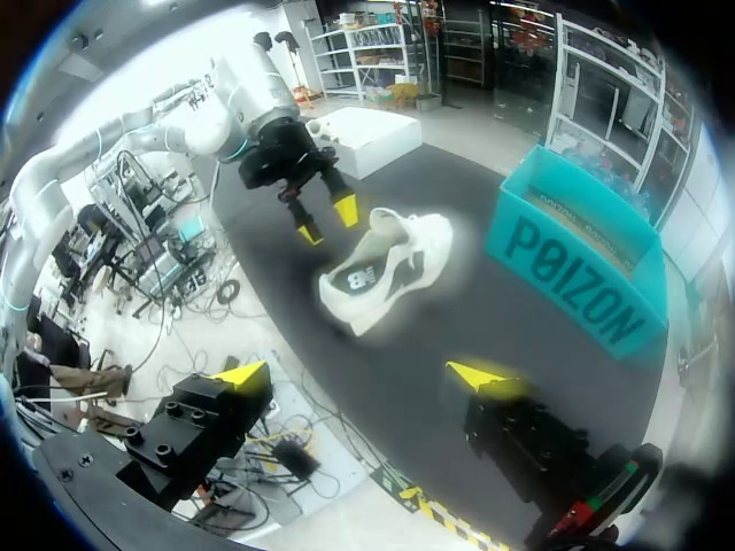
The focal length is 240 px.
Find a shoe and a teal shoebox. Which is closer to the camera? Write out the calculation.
Shoe: at (399, 258), depth ≈ 35.6 cm
Teal shoebox: at (565, 232), depth ≈ 26.2 cm
Depths: 26.2 < 35.6
Closer: teal shoebox
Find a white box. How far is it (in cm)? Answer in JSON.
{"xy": [373, 129], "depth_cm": 70.7}
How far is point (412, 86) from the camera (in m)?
2.557
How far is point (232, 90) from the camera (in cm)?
24.4
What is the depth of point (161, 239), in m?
1.594
